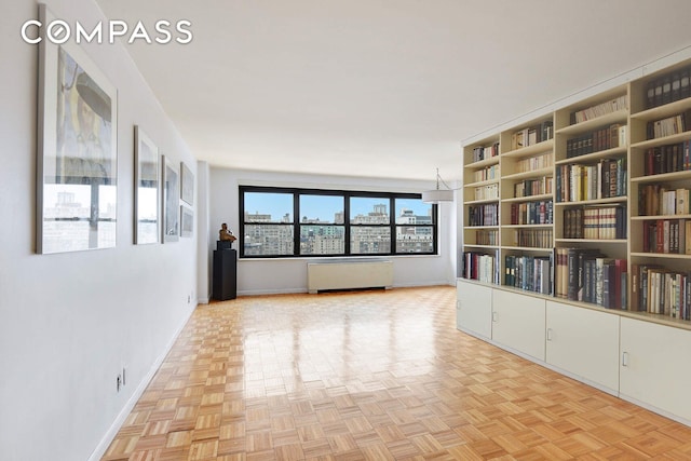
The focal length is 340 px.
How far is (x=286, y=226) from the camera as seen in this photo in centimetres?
767

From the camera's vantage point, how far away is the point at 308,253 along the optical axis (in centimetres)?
786

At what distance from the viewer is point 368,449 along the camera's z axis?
6.64ft

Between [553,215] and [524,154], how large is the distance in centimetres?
94

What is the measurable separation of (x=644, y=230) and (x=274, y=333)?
3.96m

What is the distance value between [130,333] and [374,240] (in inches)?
252

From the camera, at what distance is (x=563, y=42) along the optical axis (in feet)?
7.63

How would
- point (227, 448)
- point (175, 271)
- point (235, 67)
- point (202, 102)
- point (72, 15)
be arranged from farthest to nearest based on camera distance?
point (175, 271) > point (202, 102) > point (235, 67) > point (227, 448) > point (72, 15)

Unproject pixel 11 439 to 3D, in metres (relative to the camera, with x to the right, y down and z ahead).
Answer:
(-1.19, 0.75, 1.22)

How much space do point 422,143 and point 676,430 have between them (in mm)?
3872

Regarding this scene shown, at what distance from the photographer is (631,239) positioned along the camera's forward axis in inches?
107

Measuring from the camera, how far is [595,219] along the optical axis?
3088 millimetres

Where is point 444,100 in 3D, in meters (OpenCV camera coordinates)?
(0.97, -1.27, 3.36)

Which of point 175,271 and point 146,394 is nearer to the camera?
point 146,394

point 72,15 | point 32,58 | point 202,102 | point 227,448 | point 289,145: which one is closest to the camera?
point 32,58

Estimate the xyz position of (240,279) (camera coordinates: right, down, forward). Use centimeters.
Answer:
(-223, 103, 725)

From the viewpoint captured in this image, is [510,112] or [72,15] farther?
[510,112]

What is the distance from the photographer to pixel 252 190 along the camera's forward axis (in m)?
7.46

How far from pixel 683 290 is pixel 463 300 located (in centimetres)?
229

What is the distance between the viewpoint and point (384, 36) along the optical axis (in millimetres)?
2258

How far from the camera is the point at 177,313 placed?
14.3ft

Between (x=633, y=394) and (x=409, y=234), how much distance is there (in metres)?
6.34
